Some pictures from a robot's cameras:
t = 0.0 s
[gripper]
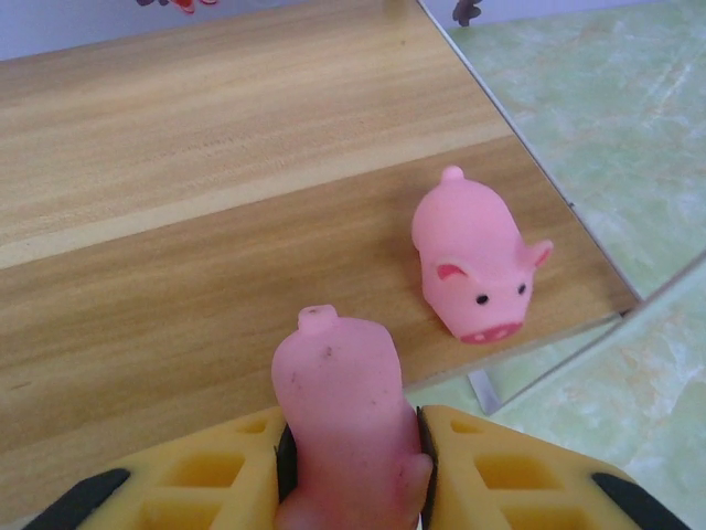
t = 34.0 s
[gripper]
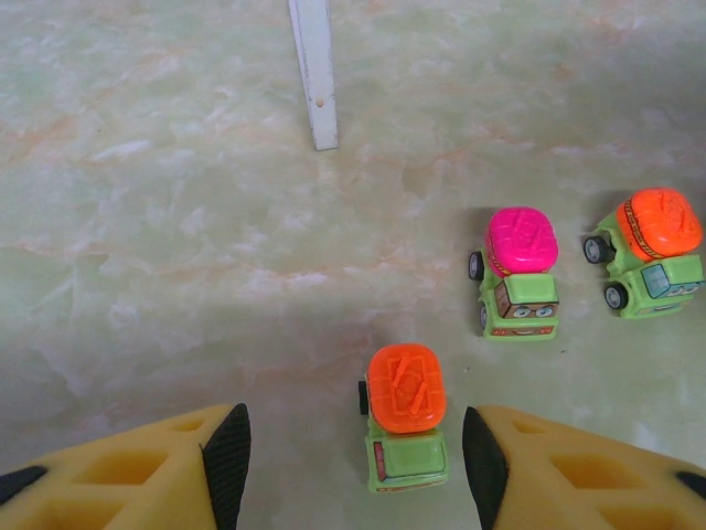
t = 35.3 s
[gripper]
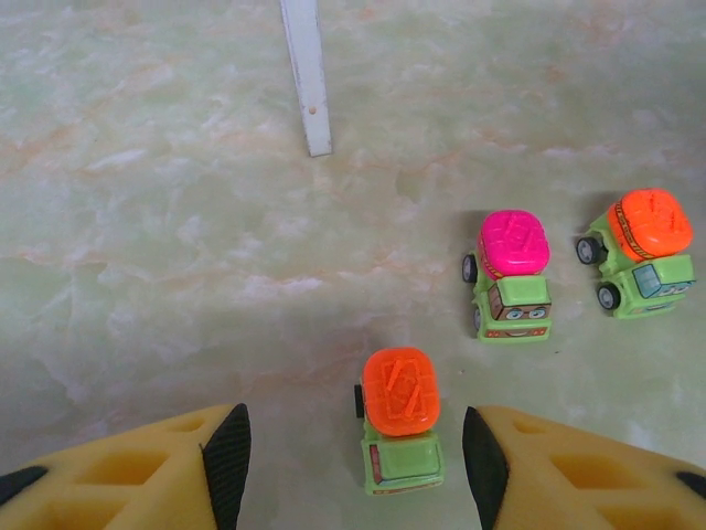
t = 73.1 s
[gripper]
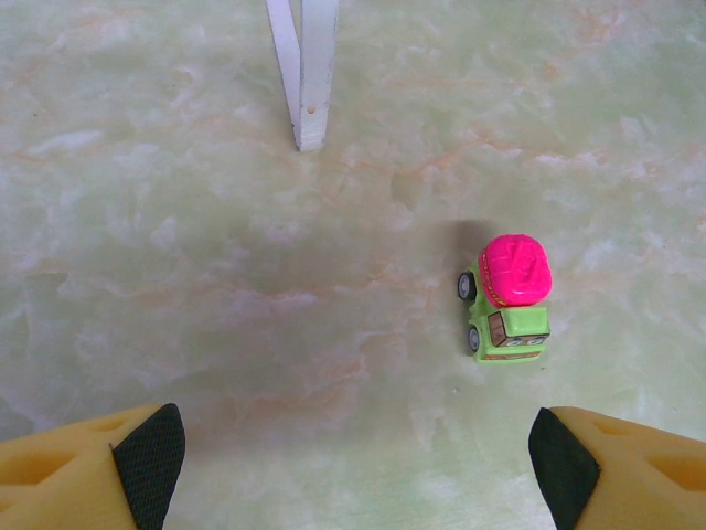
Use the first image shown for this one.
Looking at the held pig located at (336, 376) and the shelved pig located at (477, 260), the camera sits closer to the held pig.
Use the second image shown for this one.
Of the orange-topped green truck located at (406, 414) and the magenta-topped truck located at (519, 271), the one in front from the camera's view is the orange-topped green truck.
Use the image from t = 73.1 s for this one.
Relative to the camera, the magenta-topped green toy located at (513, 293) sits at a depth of 6.6 in.
